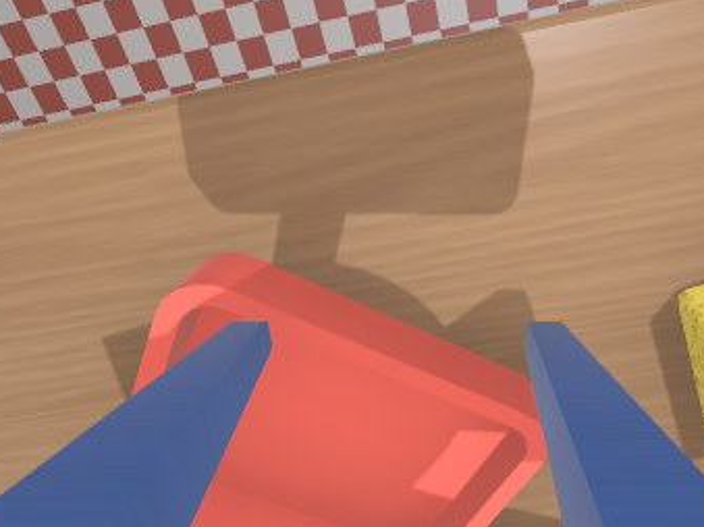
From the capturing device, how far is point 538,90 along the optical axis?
9.6 cm

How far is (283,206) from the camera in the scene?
119mm

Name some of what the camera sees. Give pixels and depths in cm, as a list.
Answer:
- tray (352,430): 14.5 cm

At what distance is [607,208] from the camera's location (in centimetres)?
10.4

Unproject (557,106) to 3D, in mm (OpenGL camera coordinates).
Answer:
(45, 34, -97)

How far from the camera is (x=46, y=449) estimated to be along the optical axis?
0.568 ft

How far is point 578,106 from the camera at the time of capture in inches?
3.77

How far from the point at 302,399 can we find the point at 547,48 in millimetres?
112

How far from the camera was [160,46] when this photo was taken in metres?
0.74

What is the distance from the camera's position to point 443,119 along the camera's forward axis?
0.337 feet

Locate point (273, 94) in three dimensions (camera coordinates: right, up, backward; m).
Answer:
(-0.016, 0.037, -0.108)

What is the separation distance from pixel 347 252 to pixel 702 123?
0.09 meters

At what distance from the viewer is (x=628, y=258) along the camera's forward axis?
0.11m

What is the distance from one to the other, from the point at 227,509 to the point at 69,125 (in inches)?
4.65
